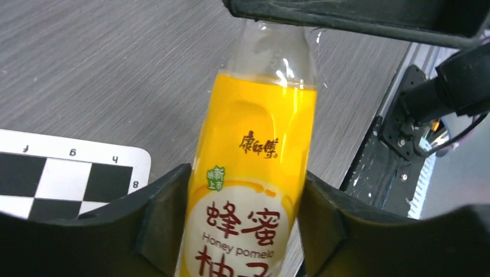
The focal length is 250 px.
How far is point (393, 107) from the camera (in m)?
0.413
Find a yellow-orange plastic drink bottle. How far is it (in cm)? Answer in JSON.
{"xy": [249, 167], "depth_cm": 9.7}
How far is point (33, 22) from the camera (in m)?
0.260
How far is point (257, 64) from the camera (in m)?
0.094
